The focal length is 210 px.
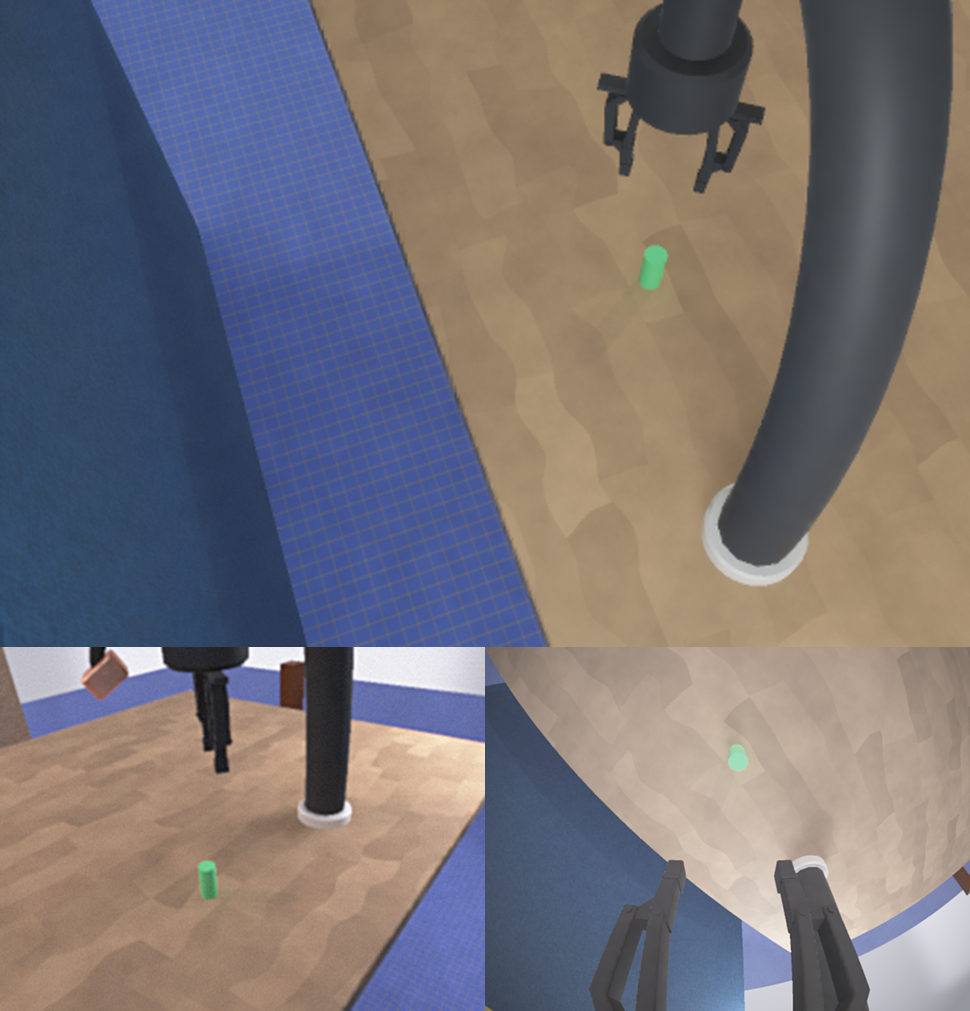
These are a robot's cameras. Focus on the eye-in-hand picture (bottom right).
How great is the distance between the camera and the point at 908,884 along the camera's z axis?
45.6 centimetres

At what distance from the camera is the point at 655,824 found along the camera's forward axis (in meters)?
0.340

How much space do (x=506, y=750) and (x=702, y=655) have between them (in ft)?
2.161

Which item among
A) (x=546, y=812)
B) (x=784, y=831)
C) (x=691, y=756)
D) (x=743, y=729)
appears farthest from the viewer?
(x=546, y=812)

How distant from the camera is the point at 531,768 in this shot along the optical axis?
0.431 metres

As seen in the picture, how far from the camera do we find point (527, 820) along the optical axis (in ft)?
1.243

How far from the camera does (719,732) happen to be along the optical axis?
0.258 m

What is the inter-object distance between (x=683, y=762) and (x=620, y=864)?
48.3 cm

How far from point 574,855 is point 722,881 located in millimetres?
421

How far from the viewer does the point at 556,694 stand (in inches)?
7.99

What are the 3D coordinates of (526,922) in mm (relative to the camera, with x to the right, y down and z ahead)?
(-435, 203, 275)

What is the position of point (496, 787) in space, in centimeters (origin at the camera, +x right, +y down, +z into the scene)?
(-61.3, -11.2, 30.6)

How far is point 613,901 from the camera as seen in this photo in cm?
52.0

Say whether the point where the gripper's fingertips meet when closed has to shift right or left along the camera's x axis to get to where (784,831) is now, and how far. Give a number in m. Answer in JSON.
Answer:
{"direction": "right", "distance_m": 0.094}

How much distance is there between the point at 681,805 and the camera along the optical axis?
1.053 ft

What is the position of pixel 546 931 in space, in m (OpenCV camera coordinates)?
(-0.406, 0.229, 0.306)

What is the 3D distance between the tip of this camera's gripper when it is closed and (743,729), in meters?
0.204

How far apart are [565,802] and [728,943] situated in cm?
86.0

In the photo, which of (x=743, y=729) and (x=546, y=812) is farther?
(x=546, y=812)

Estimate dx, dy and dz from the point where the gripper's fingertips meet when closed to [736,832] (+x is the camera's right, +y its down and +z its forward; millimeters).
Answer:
(13, -18, 226)

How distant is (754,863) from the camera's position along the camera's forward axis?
38.8 centimetres

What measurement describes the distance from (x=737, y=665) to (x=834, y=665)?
133 millimetres

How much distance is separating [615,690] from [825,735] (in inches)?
11.84

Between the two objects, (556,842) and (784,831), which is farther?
(556,842)

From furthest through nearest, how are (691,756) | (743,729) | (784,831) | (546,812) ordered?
(546,812) > (784,831) > (691,756) > (743,729)

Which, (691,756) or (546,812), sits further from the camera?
(546,812)
